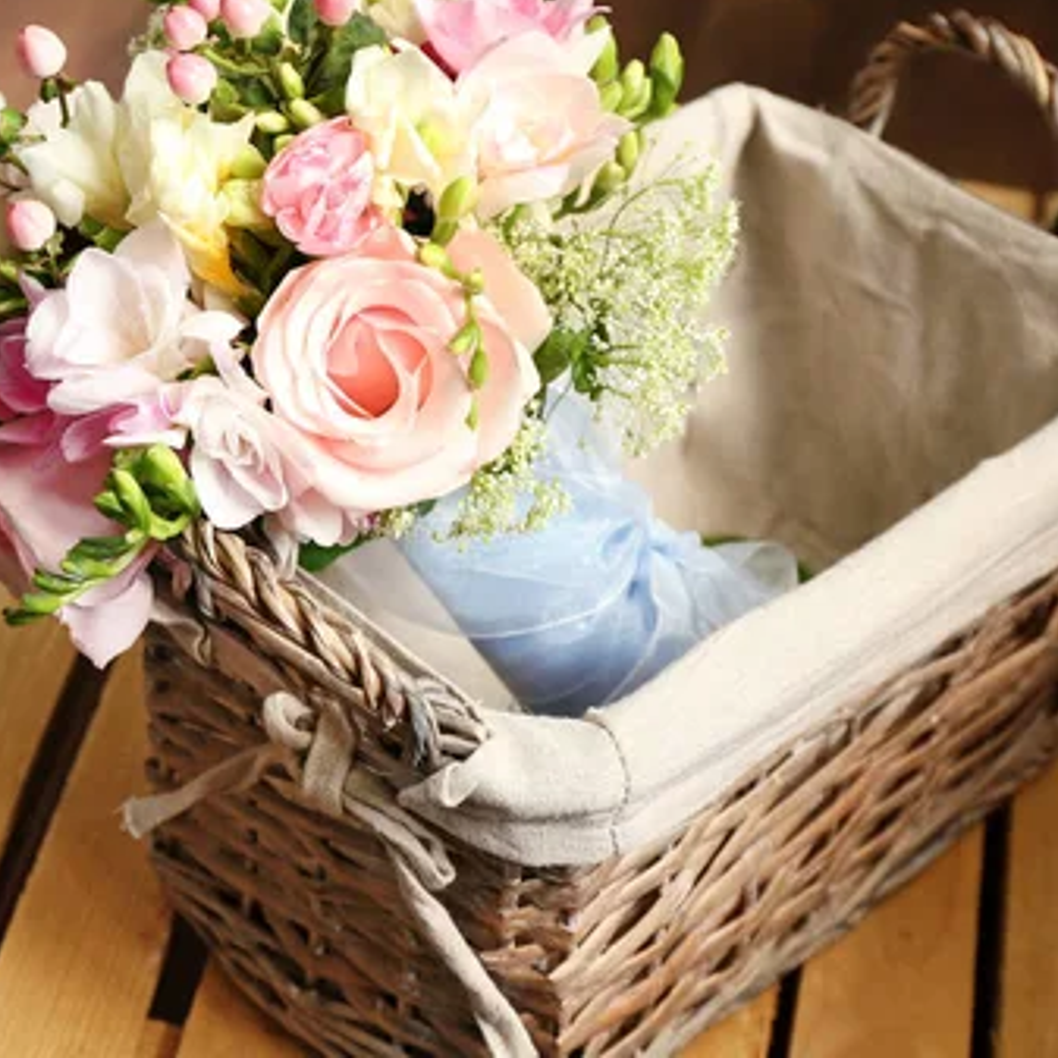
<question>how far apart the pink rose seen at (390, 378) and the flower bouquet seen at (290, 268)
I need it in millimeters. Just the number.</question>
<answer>44</answer>
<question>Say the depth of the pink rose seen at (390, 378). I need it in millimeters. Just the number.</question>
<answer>892</answer>
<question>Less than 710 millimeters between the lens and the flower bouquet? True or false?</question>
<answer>false</answer>
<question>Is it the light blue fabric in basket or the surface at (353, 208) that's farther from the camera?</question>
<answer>light blue fabric in basket</answer>
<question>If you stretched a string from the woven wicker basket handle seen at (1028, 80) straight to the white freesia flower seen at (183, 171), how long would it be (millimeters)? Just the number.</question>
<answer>315</answer>
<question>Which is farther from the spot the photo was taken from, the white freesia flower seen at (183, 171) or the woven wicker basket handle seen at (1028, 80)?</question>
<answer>woven wicker basket handle</answer>
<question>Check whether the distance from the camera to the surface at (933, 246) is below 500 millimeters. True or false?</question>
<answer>false</answer>
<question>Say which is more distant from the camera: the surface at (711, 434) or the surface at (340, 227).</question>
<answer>surface at (711, 434)</answer>
